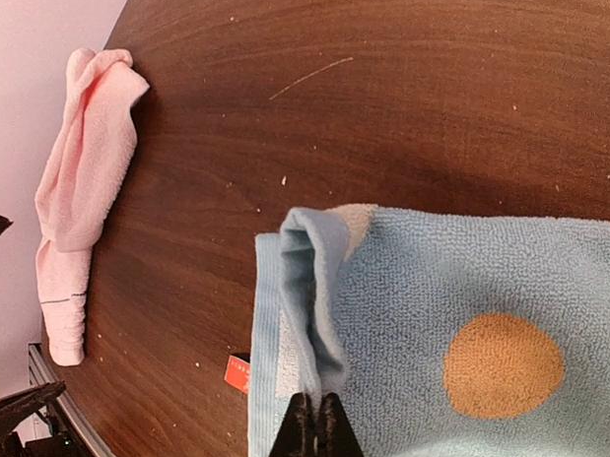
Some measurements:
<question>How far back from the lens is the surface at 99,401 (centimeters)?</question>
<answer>I'd estimate 25.9cm.</answer>
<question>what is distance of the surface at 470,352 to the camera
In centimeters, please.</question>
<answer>About 11.0cm from the camera.</answer>
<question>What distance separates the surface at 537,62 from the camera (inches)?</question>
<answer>4.5in.</answer>
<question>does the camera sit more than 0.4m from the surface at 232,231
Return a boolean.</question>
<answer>false</answer>
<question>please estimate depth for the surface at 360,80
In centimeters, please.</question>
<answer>16.1cm.</answer>
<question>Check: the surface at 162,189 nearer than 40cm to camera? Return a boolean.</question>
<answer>true</answer>
